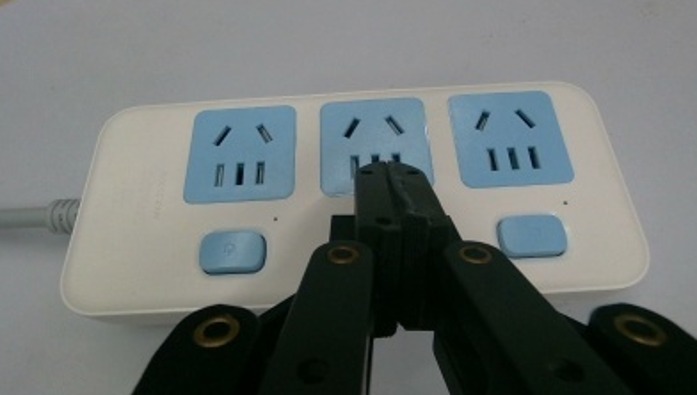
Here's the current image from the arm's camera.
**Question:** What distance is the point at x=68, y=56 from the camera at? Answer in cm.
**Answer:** 18.6

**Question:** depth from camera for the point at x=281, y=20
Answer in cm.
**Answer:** 18.7

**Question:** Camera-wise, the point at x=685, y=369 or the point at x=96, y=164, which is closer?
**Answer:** point at x=685, y=369

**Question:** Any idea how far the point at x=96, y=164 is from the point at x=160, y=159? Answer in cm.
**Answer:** 2.1

